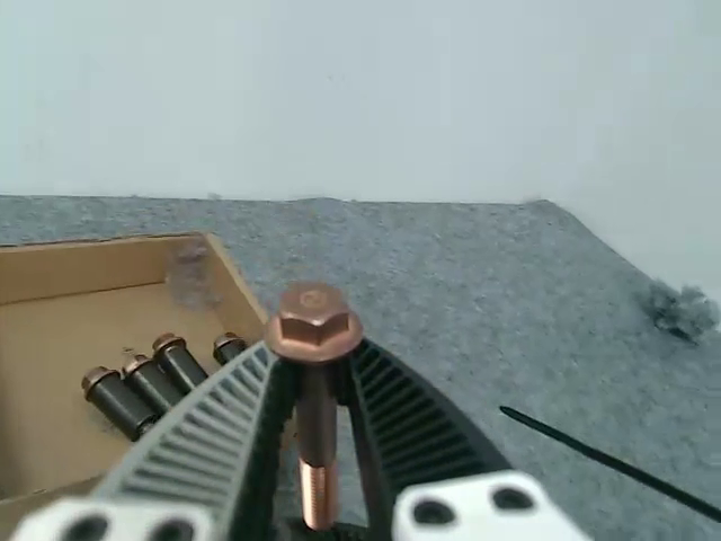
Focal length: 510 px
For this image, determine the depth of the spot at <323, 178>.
Roughly 24.3 in.

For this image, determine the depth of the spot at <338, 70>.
Roughly 21.0 in.

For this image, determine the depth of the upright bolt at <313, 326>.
Roughly 4.4 in.

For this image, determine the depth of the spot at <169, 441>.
Roughly 3.5 in.

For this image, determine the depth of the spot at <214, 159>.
Roughly 21.3 in.

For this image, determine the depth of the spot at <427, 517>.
Roughly 2.9 in.

